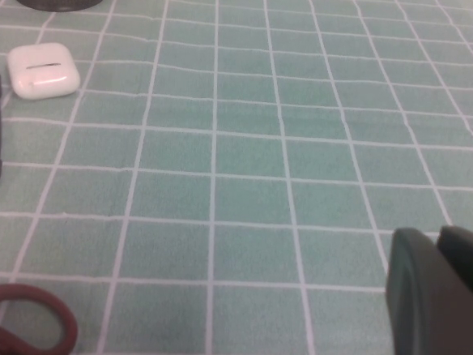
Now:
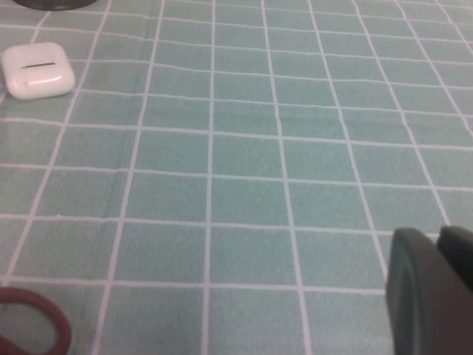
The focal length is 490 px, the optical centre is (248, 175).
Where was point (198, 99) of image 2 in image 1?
[201, 99]
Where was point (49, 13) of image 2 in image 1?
[53, 14]
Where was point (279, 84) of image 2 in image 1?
[281, 85]
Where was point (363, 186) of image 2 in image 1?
[364, 186]
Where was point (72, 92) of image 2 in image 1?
[77, 92]
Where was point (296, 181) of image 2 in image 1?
[298, 181]
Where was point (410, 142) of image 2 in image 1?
[411, 142]
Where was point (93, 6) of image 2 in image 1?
[97, 7]
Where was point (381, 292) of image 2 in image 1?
[383, 290]
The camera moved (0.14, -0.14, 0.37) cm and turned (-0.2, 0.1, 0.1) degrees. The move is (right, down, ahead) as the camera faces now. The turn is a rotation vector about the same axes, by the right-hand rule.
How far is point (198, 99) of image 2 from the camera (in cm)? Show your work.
In image 1: (201, 99)
Lens distortion: small
Corrected for the turn = (201, 99) rotated by (0.2, -0.1, -0.1) degrees = (200, 97)
Shift in x = 200 − 198 = 2 px, too small to triangulate
Estimated depth ≈ 42.3 cm
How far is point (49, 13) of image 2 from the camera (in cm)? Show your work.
In image 1: (53, 14)
Lens distortion: small
Corrected for the turn = (53, 14) rotated by (0.2, -0.1, -0.1) degrees = (52, 12)
Shift in x = 52 − 49 = 3 px, too small to triangulate
Estimated depth ≈ 51.2 cm
